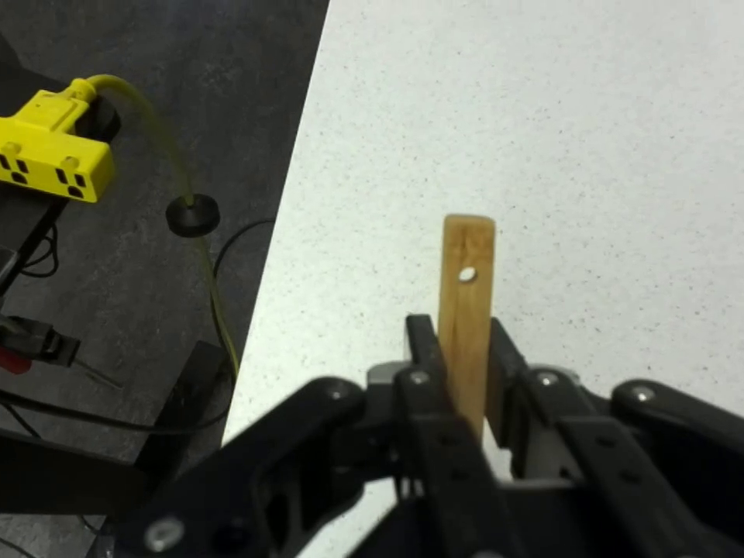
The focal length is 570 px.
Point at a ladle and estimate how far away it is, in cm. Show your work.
Pixel: (468, 310)
Endpoints: (437, 326), (490, 329)
Size in pixels = sqrt((490 - 437)**2 + (329 - 326)**2) = 53 px
Actual size ~ 1.3 cm
Distance = focal length * actual size / size in pixels = 570 * 1.3 / 53 = 14.0 cm
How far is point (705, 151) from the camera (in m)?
0.417
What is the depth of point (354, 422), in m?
0.116
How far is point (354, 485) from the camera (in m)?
0.123
